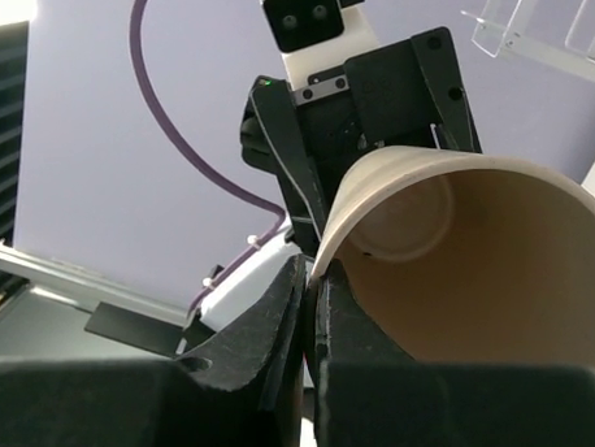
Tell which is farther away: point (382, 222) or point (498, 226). Point (382, 222).
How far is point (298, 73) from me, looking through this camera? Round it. 30cm.
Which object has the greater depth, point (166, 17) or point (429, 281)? Point (166, 17).
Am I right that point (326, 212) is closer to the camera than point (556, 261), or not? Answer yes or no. No.
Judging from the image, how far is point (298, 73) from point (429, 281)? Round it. 16cm.
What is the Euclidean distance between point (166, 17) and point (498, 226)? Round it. 68cm.
